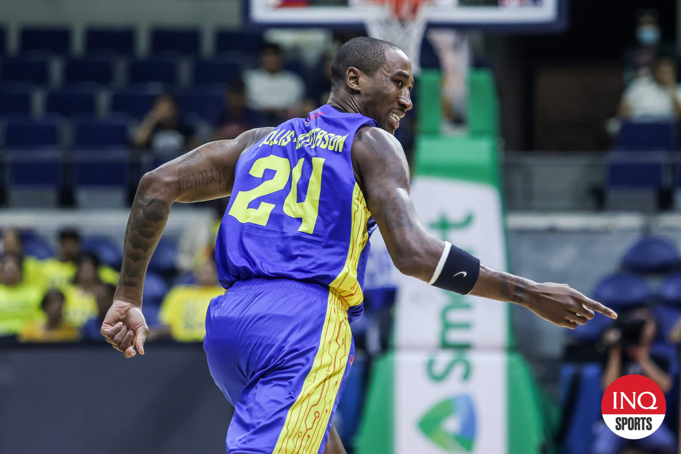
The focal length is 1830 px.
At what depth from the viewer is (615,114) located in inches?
1161

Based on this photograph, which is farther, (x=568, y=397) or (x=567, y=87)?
(x=567, y=87)

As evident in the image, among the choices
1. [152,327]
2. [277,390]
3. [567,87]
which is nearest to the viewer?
[277,390]

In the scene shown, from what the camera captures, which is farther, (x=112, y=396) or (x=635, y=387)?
(x=112, y=396)

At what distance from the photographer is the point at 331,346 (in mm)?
5410

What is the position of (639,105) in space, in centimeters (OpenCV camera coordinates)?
(313, -127, 1912)

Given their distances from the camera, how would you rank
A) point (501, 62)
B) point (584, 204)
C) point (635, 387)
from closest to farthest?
point (635, 387) → point (584, 204) → point (501, 62)

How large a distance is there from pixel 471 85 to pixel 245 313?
8.20 meters

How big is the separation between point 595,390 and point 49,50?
583 inches

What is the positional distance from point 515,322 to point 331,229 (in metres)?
12.4

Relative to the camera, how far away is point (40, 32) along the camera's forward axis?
25453 mm

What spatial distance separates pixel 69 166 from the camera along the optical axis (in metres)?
20.0

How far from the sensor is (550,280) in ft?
59.6

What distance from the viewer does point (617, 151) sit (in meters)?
18.6

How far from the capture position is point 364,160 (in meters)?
5.44

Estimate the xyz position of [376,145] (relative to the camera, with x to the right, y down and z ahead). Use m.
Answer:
(0.11, -0.24, 5.45)

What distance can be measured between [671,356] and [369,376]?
2137mm

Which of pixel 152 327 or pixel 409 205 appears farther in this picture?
pixel 152 327

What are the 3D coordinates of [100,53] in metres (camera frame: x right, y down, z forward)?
(-3.26, -2.36, 24.81)

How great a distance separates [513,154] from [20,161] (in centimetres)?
584

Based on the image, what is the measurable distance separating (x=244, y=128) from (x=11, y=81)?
734 cm

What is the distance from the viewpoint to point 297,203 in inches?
219

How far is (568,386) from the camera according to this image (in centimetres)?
1242
